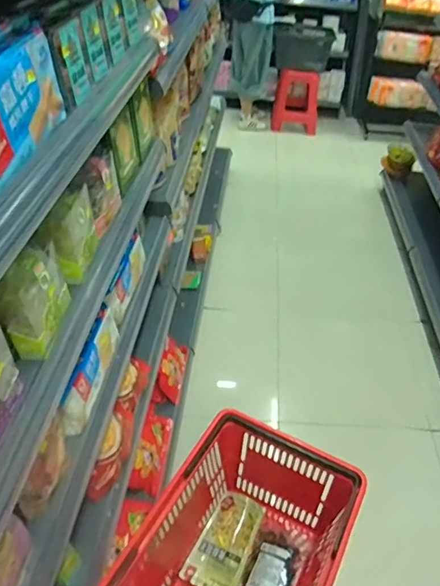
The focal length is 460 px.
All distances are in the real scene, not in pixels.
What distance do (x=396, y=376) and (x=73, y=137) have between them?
5.446ft

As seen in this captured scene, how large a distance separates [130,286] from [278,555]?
651mm

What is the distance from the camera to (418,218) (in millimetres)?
2148

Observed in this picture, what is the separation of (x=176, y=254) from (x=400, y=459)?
1064 millimetres

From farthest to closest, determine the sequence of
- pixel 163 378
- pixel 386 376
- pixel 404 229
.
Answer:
pixel 404 229
pixel 386 376
pixel 163 378

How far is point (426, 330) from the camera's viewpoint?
182.4cm

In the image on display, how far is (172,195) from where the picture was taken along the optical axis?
139.9 centimetres

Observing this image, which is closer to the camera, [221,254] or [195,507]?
[195,507]

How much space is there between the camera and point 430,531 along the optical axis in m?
1.326

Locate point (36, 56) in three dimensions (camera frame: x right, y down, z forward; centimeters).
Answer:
(-22.4, -29.3, 61.1)

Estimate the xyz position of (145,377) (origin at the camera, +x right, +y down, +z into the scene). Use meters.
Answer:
(-0.196, 0.231, 1.246)

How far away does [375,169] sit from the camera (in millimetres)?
2557

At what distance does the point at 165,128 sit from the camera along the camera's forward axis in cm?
134.3

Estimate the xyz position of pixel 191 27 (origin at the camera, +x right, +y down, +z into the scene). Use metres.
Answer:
(-0.082, -0.854, 1.530)

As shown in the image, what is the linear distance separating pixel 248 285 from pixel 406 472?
1403 mm

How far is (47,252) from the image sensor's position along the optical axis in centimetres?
68.6

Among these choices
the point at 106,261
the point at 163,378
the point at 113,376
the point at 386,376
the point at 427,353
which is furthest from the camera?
the point at 386,376

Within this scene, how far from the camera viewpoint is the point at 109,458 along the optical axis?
1001 mm

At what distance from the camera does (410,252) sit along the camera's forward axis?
79.02 inches

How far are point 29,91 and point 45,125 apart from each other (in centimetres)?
5.3

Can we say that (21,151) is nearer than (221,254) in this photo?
Yes

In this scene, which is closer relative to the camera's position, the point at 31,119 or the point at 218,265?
the point at 31,119

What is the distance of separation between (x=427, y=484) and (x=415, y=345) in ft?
2.016
